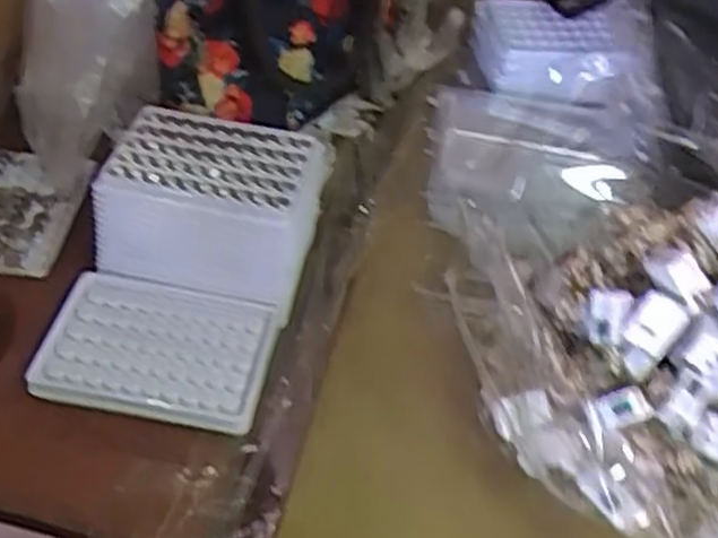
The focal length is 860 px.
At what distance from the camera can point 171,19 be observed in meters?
0.573

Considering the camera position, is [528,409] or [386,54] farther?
[386,54]

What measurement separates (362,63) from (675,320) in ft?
1.283

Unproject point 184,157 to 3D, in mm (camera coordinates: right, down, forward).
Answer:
(-111, -71, 550)

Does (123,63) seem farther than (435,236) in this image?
Yes

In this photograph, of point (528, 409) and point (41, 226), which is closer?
point (528, 409)

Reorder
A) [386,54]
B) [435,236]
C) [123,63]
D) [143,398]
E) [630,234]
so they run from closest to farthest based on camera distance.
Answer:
1. [630,234]
2. [143,398]
3. [435,236]
4. [123,63]
5. [386,54]

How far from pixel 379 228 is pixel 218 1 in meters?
0.190

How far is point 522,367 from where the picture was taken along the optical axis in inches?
17.51

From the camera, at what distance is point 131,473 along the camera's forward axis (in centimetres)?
47.4

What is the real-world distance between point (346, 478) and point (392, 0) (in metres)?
0.453

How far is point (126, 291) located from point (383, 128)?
0.268 m

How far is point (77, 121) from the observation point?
0.606 metres

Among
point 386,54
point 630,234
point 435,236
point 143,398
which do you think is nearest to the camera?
point 630,234

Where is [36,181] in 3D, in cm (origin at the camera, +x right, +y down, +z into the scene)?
(-24.3, -6.6, 64.3)

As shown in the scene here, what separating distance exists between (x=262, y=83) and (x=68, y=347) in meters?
0.252

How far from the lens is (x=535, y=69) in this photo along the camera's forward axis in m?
0.695

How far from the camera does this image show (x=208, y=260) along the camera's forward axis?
522 mm

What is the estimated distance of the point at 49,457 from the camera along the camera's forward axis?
0.481 m

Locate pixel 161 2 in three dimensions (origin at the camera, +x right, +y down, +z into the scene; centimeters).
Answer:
(-13.2, -17.8, 57.3)

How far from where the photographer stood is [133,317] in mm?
535

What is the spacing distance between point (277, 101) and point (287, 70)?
2.4 cm

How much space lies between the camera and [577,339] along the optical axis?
0.433m
